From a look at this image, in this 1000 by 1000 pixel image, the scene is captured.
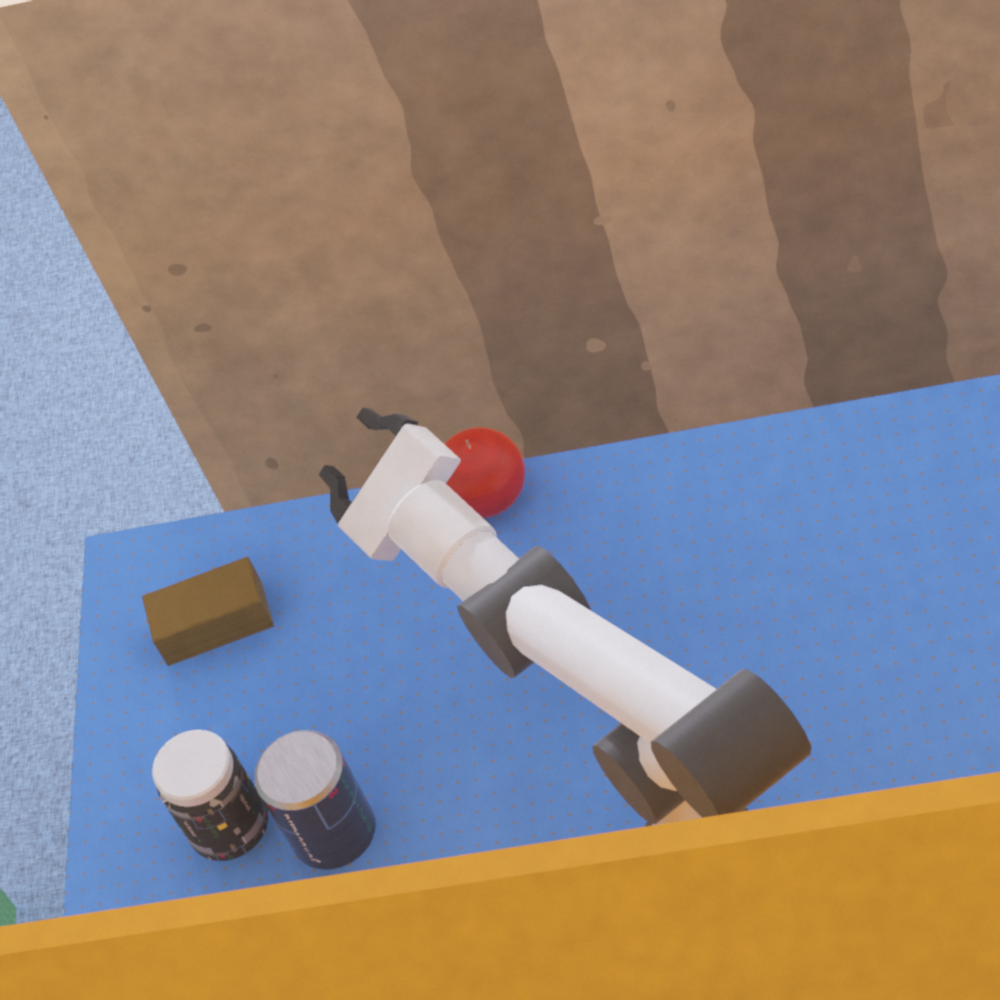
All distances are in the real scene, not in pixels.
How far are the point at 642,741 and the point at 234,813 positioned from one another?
0.412 meters

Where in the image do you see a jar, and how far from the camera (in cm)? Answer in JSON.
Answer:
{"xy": [210, 795], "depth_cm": 223.8}

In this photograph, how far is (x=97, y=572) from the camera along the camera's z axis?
8.301 ft

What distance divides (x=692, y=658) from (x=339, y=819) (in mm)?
331

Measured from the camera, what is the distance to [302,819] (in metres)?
2.216

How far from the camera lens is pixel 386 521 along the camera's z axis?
7.551 feet

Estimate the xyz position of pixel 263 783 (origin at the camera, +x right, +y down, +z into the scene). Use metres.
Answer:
(-0.190, 0.228, 2.221)

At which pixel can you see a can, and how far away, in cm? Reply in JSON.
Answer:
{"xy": [315, 799], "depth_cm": 220.3}

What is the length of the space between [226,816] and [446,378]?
0.794m

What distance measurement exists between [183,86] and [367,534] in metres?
0.524

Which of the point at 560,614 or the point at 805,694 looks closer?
the point at 560,614

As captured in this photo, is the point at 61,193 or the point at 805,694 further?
the point at 61,193

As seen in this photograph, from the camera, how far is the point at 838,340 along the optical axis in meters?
2.913

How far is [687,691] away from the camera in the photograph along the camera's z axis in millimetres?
1925

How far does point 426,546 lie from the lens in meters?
2.261

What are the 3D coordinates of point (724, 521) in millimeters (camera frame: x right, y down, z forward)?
(195, 19, 2402)

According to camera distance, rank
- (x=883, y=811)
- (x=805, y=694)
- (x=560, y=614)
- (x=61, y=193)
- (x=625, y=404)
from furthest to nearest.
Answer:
1. (x=625, y=404)
2. (x=61, y=193)
3. (x=805, y=694)
4. (x=560, y=614)
5. (x=883, y=811)

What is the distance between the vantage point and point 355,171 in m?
2.675

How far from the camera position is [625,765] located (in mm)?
2029
